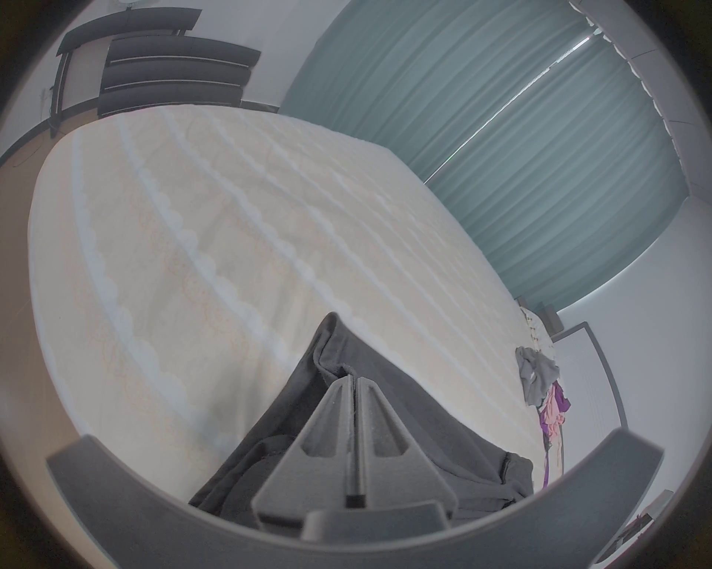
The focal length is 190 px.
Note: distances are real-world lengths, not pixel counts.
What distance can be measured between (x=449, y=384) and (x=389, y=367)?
0.432ft

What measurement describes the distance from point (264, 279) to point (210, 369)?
88 millimetres

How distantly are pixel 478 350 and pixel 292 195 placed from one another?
0.453 meters

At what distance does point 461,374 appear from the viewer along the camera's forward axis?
0.909 ft

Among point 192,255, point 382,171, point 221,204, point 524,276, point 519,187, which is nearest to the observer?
point 192,255

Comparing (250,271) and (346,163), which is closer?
(250,271)

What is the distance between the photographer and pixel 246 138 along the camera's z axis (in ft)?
0.849

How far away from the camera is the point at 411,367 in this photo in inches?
8.66

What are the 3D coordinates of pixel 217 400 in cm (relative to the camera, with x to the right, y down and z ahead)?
(-9.1, 7.7, 9.9)

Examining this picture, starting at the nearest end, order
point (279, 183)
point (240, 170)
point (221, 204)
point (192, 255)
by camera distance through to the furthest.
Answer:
point (192, 255) < point (221, 204) < point (240, 170) < point (279, 183)

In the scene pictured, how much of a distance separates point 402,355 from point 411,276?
15.4 centimetres

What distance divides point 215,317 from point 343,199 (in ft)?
0.936

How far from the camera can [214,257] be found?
143 millimetres

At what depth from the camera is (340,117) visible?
137.5 centimetres

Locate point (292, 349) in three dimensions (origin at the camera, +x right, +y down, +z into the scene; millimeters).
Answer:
(-52, 54, 150)

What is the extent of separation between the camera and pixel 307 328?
0.168m

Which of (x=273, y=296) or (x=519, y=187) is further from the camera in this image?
(x=519, y=187)

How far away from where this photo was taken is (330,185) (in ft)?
1.087

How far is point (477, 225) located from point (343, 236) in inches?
59.78

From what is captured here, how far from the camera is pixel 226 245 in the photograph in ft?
0.510

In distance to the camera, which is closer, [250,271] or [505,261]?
[250,271]

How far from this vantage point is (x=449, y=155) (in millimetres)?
1191

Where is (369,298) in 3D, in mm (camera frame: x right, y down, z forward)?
(18, 17, 239)
